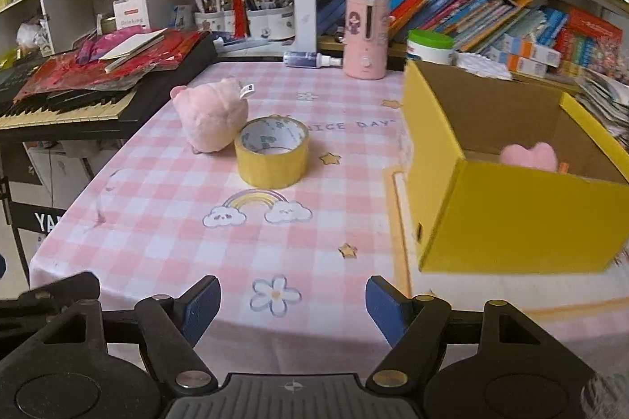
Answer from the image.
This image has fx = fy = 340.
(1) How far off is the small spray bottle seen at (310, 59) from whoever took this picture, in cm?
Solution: 64.3 cm
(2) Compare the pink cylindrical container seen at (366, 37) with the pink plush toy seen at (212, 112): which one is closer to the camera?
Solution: the pink plush toy
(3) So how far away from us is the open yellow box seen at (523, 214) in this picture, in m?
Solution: 0.214 m
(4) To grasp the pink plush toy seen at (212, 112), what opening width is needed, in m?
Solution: 0.077 m
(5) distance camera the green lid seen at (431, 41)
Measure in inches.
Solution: 20.8 in
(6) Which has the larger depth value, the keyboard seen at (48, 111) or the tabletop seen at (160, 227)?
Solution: the keyboard
